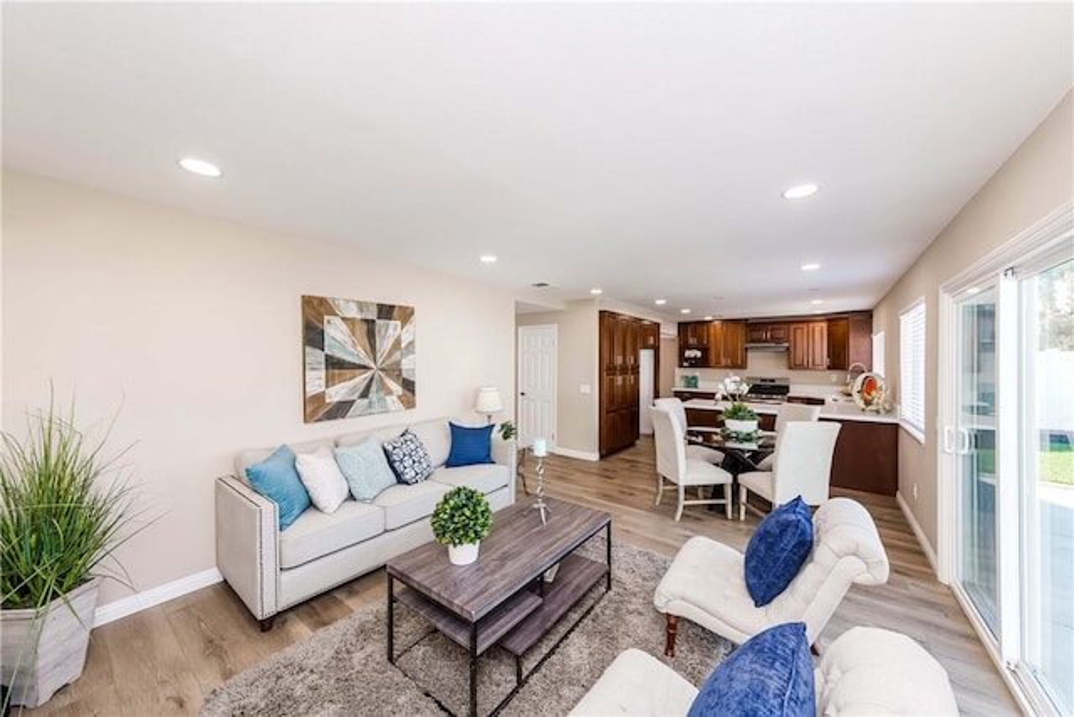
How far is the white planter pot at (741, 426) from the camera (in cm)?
385.9
